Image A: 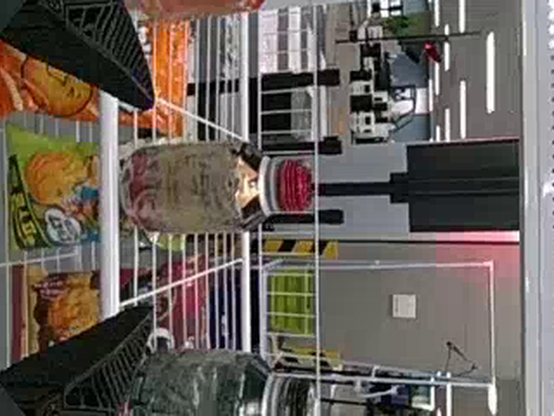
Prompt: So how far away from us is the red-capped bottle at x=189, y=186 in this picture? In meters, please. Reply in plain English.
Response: Its depth is about 0.25 metres.

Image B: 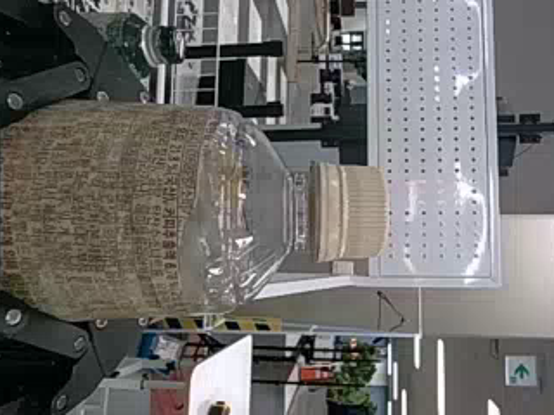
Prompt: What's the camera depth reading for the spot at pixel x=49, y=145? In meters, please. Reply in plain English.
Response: I'd say 0.10 metres.

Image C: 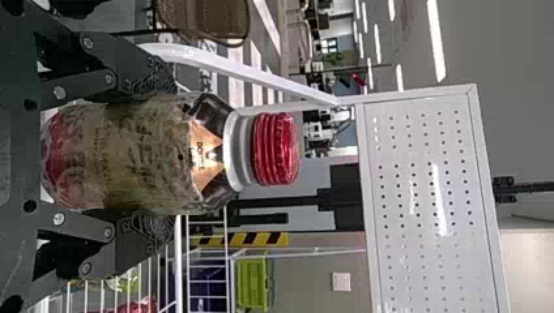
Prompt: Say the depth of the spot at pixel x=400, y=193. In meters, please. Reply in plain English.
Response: That's 0.45 metres.

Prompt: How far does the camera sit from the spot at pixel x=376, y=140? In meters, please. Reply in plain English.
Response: That's 0.47 metres.

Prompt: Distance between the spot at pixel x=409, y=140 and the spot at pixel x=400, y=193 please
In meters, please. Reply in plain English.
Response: The distance is about 0.09 metres.

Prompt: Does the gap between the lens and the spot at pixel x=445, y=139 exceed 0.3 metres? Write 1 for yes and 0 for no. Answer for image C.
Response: 1

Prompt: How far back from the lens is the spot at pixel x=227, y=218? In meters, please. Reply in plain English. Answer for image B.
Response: About 0.10 metres from the camera.

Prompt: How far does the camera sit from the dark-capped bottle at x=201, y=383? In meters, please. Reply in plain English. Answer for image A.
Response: I'd estimate 0.27 metres.

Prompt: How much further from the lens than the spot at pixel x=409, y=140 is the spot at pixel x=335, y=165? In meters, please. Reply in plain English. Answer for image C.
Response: Around 1.04 metres deeper.

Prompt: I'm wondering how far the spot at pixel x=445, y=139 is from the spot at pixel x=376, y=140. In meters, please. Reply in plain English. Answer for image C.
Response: I'd say 0.11 metres.

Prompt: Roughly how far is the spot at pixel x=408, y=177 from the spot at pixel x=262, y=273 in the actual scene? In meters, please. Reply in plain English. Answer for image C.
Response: Roughly 1.54 metres.

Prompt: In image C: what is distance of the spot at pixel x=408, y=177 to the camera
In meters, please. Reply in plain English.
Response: The spot at pixel x=408, y=177 sits about 0.45 metres away.

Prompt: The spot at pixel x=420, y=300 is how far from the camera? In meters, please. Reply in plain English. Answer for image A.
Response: Close to 1.95 metres.

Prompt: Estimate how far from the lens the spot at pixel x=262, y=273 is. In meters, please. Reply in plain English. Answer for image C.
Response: 1.78 metres.

